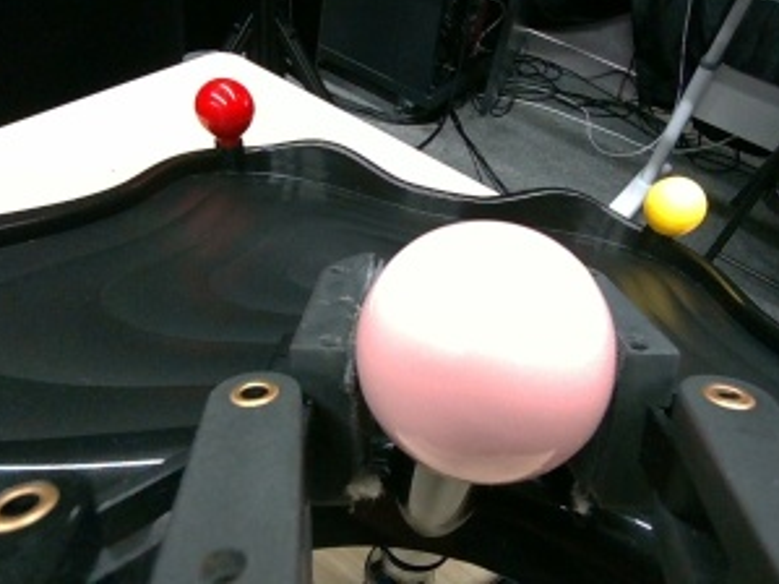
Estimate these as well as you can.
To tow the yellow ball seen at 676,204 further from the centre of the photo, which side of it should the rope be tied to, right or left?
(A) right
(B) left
A
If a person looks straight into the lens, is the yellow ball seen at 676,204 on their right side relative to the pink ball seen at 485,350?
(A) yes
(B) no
B
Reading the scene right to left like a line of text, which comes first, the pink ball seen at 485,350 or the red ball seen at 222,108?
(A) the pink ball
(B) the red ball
A
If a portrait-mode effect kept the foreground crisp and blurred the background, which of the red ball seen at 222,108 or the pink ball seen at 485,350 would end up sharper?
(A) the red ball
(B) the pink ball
B
